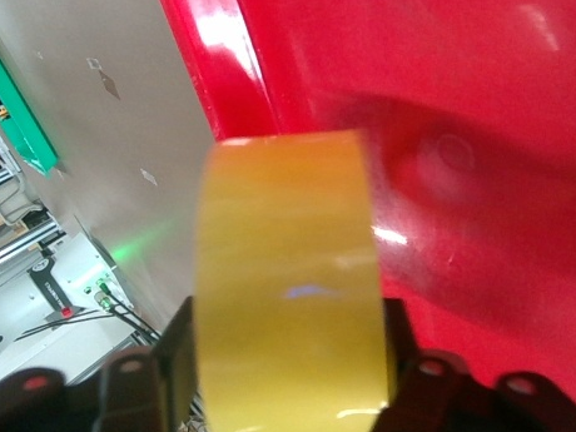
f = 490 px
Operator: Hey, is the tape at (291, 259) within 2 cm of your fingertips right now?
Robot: no
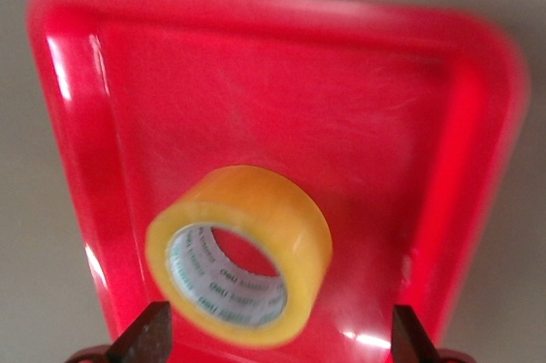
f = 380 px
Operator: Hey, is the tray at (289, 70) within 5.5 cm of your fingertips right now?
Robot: no
